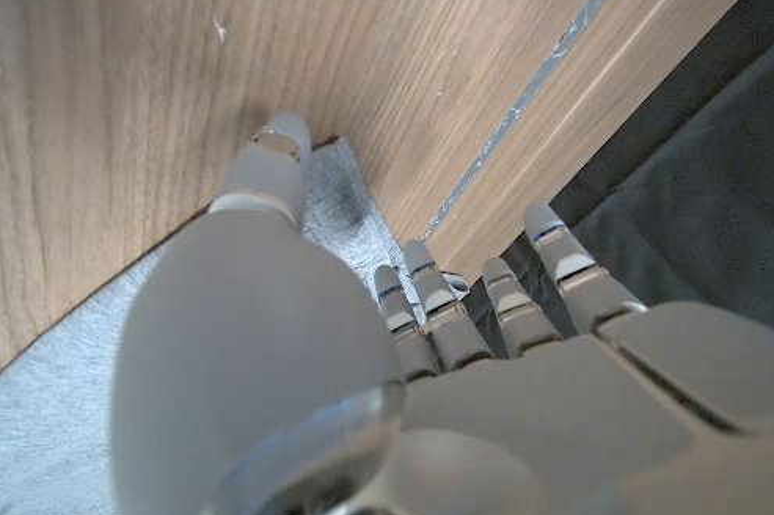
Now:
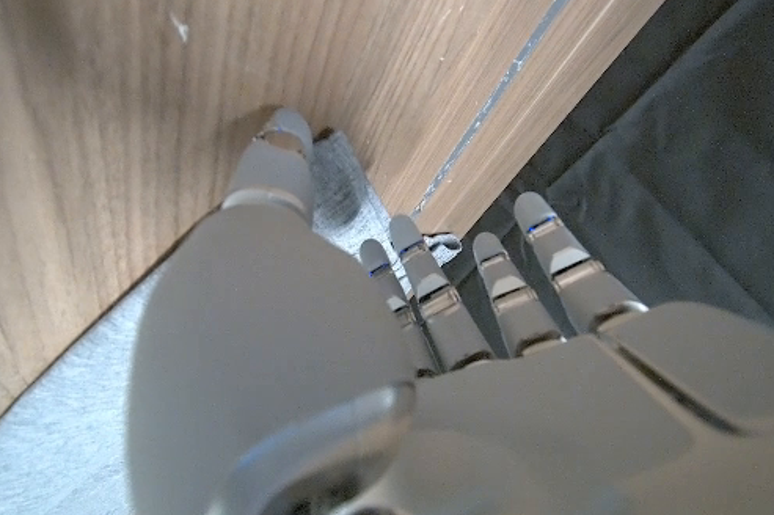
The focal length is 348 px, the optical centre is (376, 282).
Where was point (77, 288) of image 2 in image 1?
[109, 236]
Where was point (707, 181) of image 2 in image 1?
[713, 244]
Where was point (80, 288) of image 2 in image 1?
[111, 237]
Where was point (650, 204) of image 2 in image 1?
[658, 264]
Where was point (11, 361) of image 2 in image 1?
[44, 294]
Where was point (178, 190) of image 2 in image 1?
[202, 166]
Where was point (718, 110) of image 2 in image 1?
[721, 178]
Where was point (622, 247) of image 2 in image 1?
hidden
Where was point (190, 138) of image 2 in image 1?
[218, 121]
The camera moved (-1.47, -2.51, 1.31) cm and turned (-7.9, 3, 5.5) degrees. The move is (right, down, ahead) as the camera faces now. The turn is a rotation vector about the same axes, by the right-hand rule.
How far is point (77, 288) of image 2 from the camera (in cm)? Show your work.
Match in image 1: (109, 236)
Lens distortion: small
With the camera's turn undone = (109, 236) rotated by (7.9, -3, -5.5) degrees = (66, 212)
Disparity in y = 212 - 288 = -76 px
Pixels from centre = 212 - 282 = -70 px
Depth = (focal length * move down - pixels from centre * move ahead) / disparity = (348 * (-2.51) - (-70) * 1.31) / (-76) = (-873.48 - (-91.7)) / (-76) = -781.78 / (-76) = 10.3 cm
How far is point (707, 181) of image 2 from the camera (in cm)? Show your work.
Match in image 1: (713, 244)
Lens distortion: small, but non-square pixels can throw off triangulation
Depth ≈ 37.6 cm
